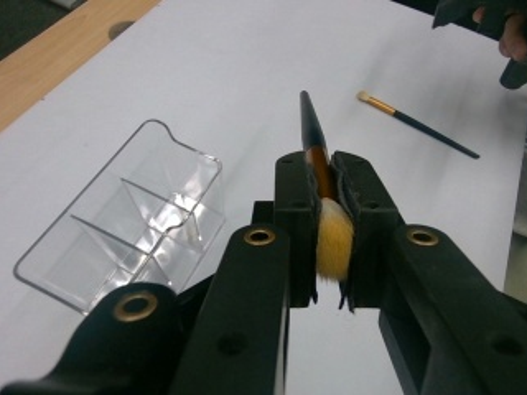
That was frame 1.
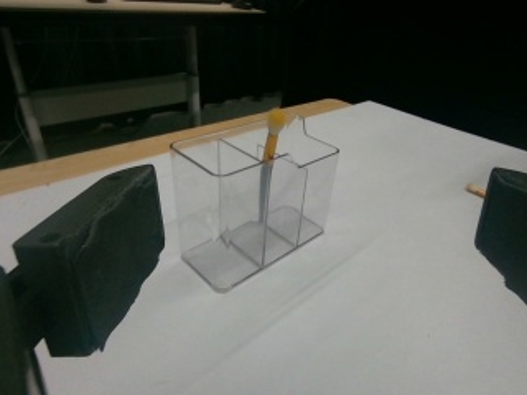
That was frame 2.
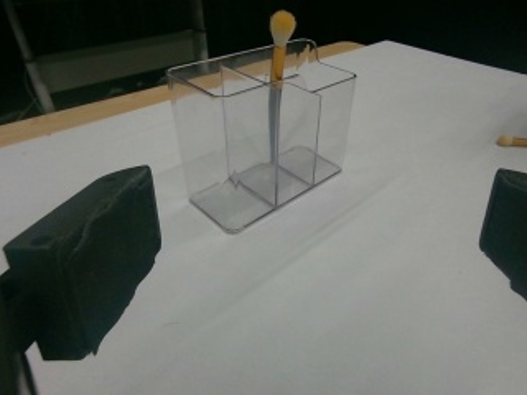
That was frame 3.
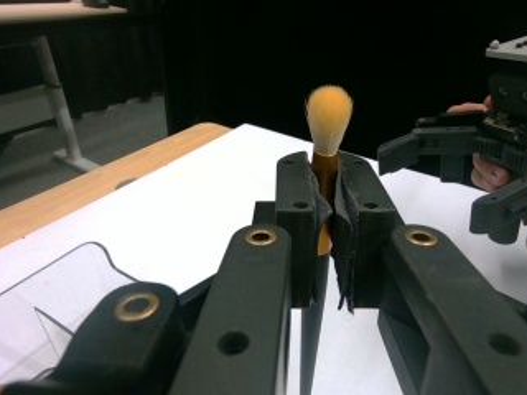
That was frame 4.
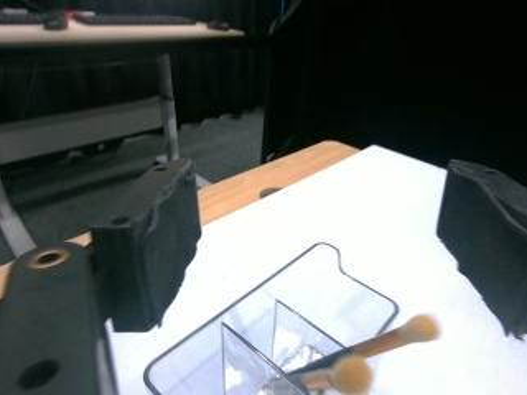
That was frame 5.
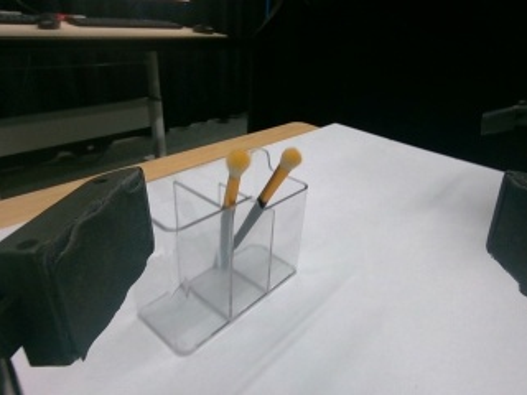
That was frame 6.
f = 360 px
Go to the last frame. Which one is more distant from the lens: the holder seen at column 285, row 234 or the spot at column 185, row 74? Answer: The spot at column 185, row 74.
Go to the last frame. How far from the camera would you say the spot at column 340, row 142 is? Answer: 64.5 cm.
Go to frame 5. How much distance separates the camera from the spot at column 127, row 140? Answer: 230.2 cm.
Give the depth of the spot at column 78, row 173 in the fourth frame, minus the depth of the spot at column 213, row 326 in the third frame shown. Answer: 157.0 cm.
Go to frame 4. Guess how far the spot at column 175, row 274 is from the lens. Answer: 35.3 cm.
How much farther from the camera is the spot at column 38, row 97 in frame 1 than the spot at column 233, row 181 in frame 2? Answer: 19.0 cm.
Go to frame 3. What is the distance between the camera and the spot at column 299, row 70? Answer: 29.7 cm.
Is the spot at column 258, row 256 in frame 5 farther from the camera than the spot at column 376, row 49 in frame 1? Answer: No.
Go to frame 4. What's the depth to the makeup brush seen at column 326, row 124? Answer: 9.8 cm.
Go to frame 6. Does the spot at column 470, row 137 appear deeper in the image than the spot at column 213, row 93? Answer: No.
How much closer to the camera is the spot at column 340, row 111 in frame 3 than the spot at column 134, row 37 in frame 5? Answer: 81.9 cm.
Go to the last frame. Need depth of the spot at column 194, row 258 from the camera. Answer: 21.3 cm.
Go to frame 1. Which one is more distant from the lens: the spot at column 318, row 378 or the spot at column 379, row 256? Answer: The spot at column 318, row 378.
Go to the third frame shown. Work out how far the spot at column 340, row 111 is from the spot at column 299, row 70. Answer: 5.6 cm.
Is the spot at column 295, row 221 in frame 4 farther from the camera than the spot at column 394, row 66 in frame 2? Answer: No.
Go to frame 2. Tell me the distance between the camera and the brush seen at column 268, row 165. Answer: 24.4 cm.
